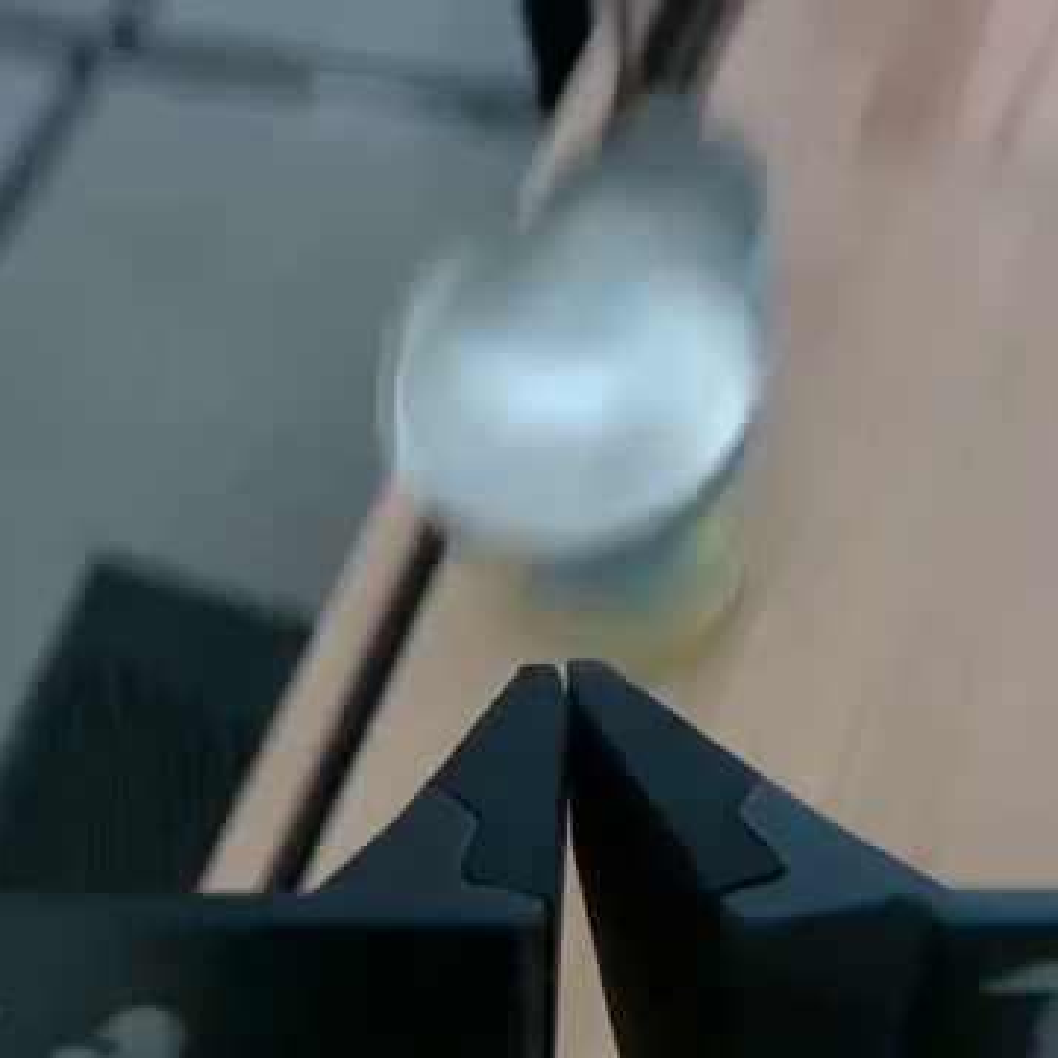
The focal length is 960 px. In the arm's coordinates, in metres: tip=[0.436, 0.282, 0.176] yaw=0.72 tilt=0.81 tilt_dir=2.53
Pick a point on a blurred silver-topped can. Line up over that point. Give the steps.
Blurred silver-topped can: pixel (571, 398)
Going straight down, the gripper lands at: (650, 842)
Offset right in the image ≈ 0.000 m
Offset up in the image ≈ 0.056 m
Image right, in the arm's axes = (cos(yaw), sin(yaw)) = (cos(0.72), sin(0.72)) = (0.752, 0.659)
Image up, in the arm's axes = (-sin(yaw), cos(yaw)) = (-0.659, 0.752)
Move = offset right · image right + offset up · image up = 0.000 · (0.752, 0.659) + 0.056 · (-0.659, 0.752) = (-0.037, 0.042) m
New position = tip + move = (0.436, 0.282) + (-0.037, 0.042) = (0.399, 0.324) m
Distance to move = √((-0.037)² + 0.042²) = 0.056 m
Lined up before moving (within 0.02 m)? 0.056 ≥ 0.02, so no
